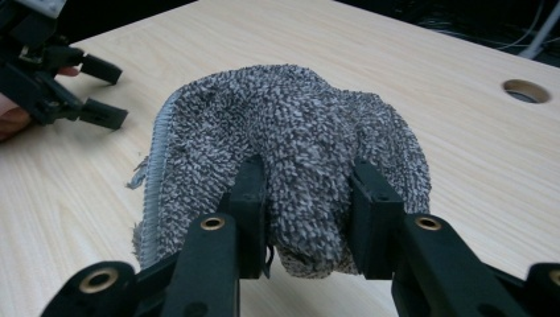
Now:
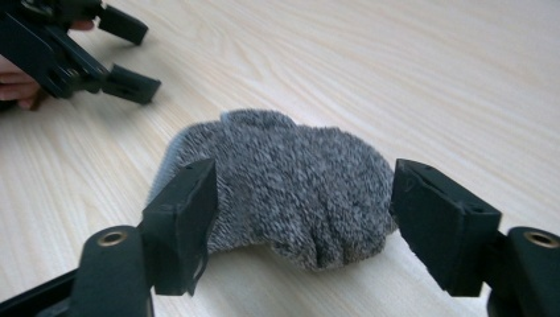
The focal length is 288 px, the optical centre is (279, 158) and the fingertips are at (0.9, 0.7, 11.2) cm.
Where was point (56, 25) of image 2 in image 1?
[44, 71]
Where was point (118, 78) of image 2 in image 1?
[91, 108]
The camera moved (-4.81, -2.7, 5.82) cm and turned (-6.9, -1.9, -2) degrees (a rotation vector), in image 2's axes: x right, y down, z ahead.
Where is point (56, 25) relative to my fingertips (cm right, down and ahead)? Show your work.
Same point in image 1: (44, 71)
Lens distortion: small
Without the rotation = (44, 71) rotated by (6.9, 1.9, 2) degrees = (53, 26)
Disparity in x = 53 − 56 = -3 px, too small to triangulate
Depth by eye ≈ 20.9 cm
Right of the camera ≈ -16.4 cm
Down from the camera ≈ -9.7 cm
From the fingertips = (right, down, depth) − fingertips = (-16.4, -9.7, 20.9) − (0.9, 0.7, 11.2) = (-17.3, -10.4, 9.7) cm
Is that point where the fingertips would close? no
